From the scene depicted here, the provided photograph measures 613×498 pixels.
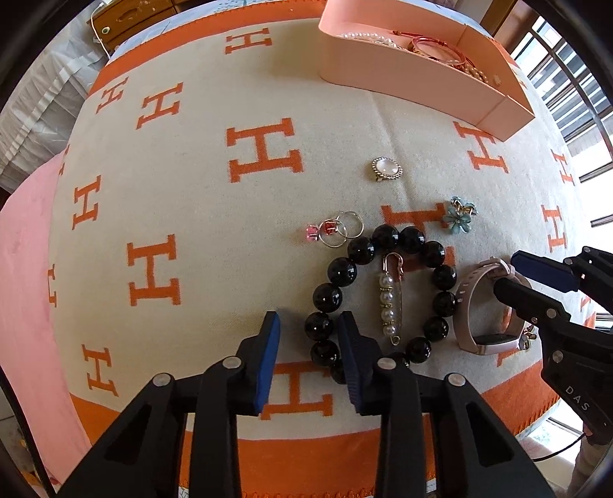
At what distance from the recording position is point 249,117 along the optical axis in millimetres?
141

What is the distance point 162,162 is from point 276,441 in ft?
0.69

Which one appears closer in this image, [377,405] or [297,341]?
[377,405]

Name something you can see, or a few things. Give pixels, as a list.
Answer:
- black bead bracelet [383,236]

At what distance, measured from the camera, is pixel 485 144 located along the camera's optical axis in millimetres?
136

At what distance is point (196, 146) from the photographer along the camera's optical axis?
14.0cm

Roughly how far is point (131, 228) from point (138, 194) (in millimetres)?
26

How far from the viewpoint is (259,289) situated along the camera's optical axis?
131mm

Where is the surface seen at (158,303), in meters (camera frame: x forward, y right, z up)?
(0.131, -0.096, -0.028)

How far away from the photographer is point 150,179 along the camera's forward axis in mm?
139

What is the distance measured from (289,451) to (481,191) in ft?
0.75

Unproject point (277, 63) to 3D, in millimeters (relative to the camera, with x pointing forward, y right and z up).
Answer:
(146, -23, 166)

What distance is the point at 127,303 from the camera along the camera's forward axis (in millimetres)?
132

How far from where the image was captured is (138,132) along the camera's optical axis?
144 millimetres

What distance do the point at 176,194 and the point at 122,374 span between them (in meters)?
0.15

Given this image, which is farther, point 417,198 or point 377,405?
point 417,198

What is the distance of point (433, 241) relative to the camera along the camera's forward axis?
121mm
